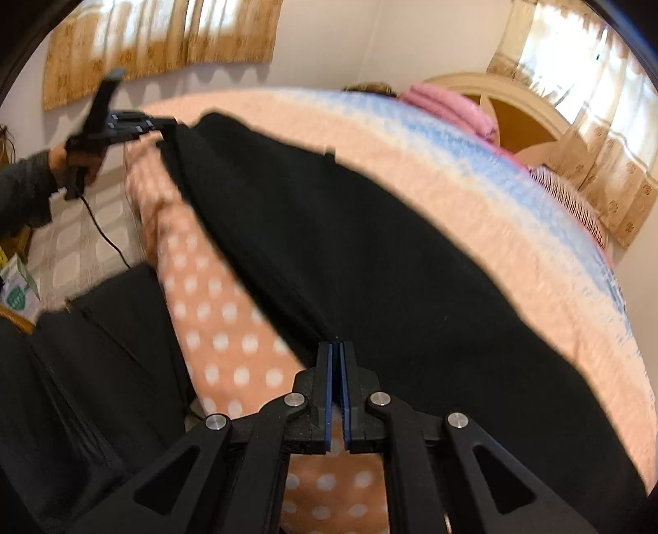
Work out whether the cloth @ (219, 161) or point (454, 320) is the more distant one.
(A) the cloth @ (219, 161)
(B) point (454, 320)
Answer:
A
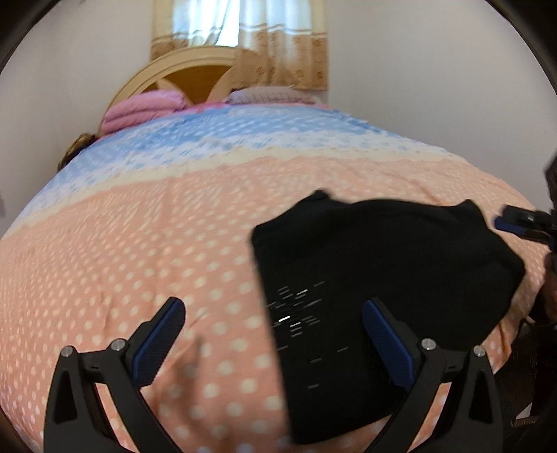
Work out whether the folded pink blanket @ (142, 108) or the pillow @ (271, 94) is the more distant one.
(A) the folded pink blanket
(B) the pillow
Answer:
B
